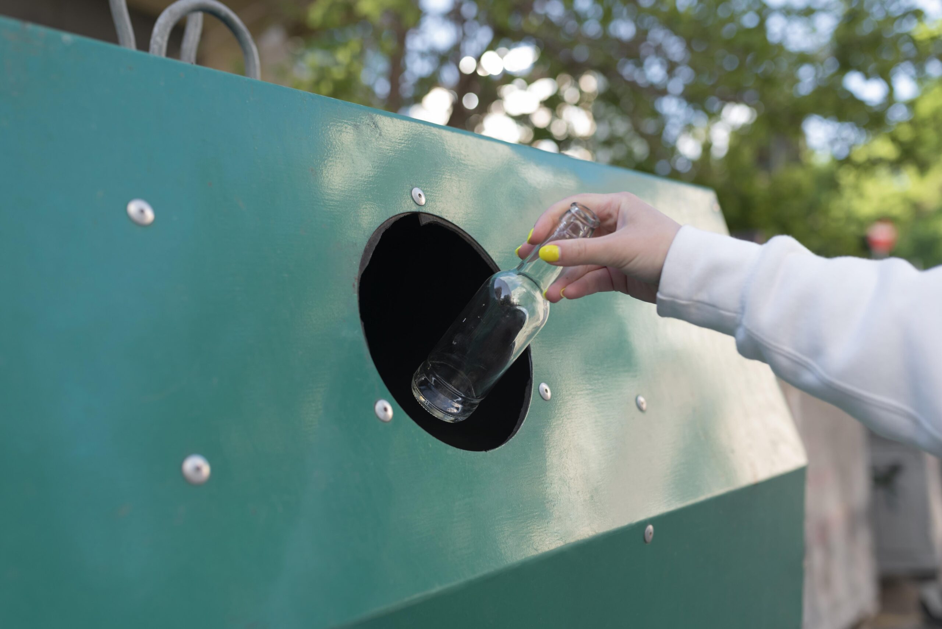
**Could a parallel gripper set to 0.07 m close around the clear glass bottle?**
yes

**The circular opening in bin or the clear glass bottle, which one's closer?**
the clear glass bottle

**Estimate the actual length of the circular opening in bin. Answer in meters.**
approximately 0.192 m

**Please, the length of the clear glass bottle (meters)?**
approximately 0.178 m

